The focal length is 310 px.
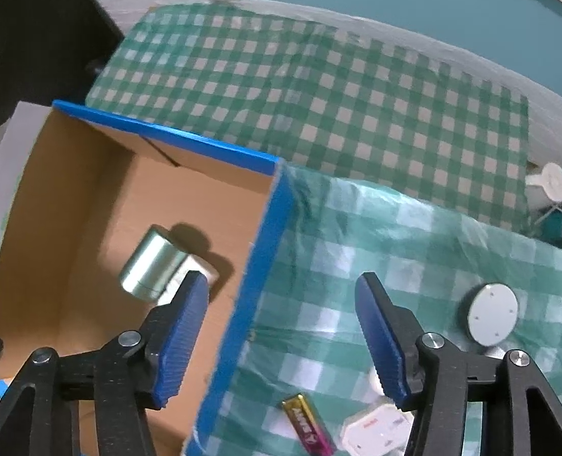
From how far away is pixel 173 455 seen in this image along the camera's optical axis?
255mm

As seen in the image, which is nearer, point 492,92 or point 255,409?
point 255,409

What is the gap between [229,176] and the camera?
0.262 metres

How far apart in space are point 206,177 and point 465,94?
0.663 meters

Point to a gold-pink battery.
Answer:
(309, 428)

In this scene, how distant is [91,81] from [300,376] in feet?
4.038

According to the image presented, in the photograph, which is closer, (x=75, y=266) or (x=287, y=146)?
(x=75, y=266)

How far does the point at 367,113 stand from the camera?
644mm

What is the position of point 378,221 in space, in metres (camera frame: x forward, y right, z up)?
(0.278, 0.089, 0.005)

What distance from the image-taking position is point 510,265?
0.842 ft

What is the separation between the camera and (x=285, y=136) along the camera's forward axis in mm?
638

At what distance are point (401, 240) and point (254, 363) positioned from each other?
17.7 cm

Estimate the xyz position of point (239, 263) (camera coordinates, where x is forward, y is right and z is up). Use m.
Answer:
(0.288, -0.039, -0.033)

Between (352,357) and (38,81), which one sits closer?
(352,357)

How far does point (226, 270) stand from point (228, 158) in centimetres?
12.3

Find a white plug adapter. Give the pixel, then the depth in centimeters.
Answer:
(370, 435), 23.3 centimeters

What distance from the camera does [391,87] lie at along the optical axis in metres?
0.642

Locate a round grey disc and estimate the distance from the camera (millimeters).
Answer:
(493, 313), 228 millimeters

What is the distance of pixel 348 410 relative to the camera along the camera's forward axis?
25.9cm

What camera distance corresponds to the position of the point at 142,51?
2.441ft
